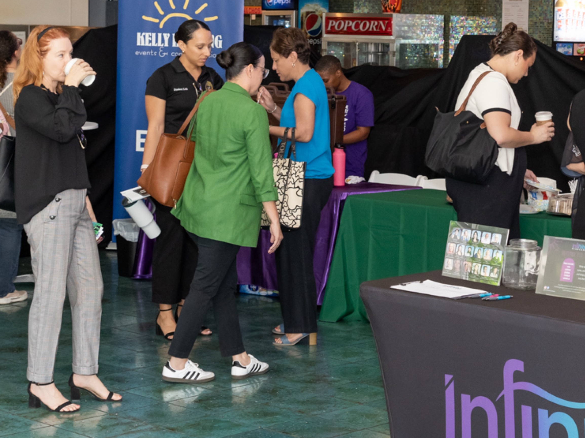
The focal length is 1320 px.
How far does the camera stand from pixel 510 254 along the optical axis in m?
4.19

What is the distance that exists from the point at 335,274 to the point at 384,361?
2.88 meters

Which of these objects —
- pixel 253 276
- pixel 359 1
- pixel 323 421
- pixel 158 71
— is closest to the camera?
pixel 323 421

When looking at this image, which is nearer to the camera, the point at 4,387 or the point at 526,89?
the point at 4,387

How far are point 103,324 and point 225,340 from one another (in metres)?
1.27

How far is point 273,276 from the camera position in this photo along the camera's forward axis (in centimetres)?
774

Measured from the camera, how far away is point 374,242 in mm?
6919

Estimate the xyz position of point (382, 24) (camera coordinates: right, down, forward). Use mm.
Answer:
(641, -1393, 9377)

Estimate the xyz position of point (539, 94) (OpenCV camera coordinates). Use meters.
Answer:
(1.58, -0.79, 8.36)

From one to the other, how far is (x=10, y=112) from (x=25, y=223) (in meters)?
2.59

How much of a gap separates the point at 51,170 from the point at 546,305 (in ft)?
6.94

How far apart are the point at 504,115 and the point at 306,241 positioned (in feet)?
5.46

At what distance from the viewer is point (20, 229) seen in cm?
776

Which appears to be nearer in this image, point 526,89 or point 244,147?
point 244,147

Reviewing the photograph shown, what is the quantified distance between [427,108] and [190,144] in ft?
10.7

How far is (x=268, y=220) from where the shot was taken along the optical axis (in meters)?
5.95

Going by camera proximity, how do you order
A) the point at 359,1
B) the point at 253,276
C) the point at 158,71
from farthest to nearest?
the point at 359,1 → the point at 253,276 → the point at 158,71

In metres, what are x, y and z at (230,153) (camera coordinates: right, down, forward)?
(-0.26, -0.27, 5.51)

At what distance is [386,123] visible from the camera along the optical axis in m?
9.25

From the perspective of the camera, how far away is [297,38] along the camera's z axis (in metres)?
6.52

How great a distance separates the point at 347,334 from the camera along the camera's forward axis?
6922 mm

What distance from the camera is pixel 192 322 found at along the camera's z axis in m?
5.67

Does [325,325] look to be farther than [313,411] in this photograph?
Yes
